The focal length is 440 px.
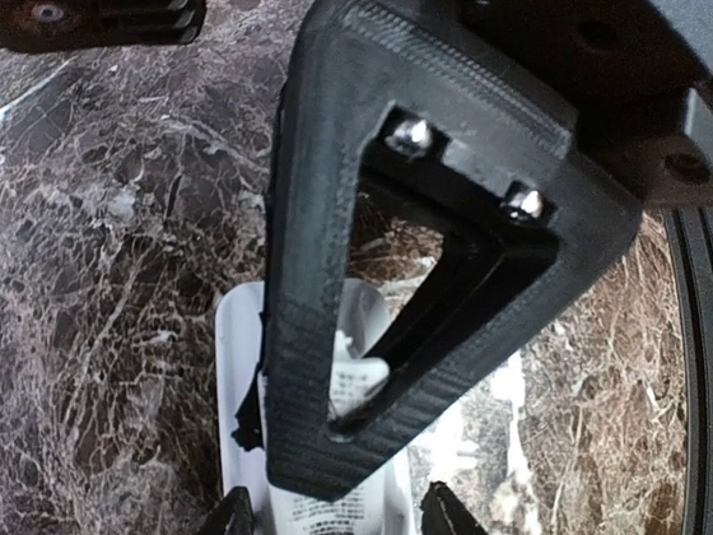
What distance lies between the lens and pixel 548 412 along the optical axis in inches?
5.41

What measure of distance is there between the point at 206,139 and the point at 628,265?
0.617 ft

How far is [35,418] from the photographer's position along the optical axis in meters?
0.102

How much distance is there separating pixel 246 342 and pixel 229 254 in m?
0.039

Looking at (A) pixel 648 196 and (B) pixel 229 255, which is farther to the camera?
(B) pixel 229 255

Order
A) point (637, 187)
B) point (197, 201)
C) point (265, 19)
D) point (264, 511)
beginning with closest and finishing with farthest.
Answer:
point (637, 187) < point (264, 511) < point (197, 201) < point (265, 19)

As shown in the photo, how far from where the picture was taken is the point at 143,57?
0.168 m

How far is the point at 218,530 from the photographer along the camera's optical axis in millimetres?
69

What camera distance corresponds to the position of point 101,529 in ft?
0.309

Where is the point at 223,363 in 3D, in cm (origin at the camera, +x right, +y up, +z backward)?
(-3.5, -2.5, -10.9)

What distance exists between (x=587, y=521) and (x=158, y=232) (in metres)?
0.182

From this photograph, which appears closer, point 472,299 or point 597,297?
point 472,299

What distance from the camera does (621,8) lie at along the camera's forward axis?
38 millimetres

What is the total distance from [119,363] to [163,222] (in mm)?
50

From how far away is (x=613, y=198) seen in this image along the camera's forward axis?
0.064m

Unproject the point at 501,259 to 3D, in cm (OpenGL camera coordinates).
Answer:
(2.7, 0.2, -7.9)

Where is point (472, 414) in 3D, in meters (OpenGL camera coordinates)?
(0.038, -0.047, -0.132)

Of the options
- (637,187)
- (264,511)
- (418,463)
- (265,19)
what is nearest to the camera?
(637,187)

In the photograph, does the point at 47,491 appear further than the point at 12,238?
No

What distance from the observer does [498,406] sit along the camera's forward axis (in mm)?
135

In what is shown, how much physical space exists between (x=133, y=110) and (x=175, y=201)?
0.052 meters

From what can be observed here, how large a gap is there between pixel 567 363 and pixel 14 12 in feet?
0.624

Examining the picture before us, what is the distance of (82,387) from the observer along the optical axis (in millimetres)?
110
